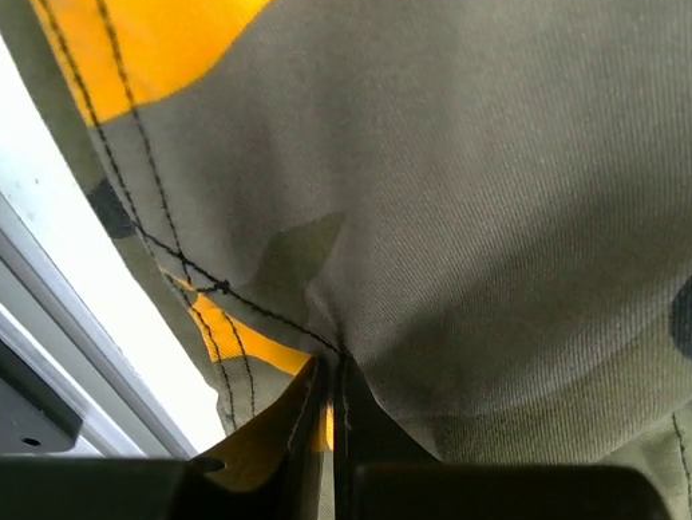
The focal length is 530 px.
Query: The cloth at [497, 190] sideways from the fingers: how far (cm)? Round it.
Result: Right 4 cm.
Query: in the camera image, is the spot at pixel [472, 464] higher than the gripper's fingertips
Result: No.
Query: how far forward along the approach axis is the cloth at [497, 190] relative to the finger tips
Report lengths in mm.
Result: Approx. 6 mm.
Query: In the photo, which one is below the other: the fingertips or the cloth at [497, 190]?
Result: The fingertips.
